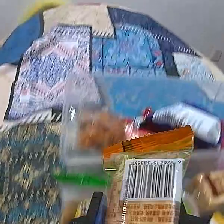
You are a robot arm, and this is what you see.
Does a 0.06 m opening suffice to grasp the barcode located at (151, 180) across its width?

yes

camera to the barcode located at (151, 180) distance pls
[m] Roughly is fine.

0.10 m

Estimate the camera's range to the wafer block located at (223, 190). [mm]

229 mm

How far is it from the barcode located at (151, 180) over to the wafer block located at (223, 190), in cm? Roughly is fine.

16 cm

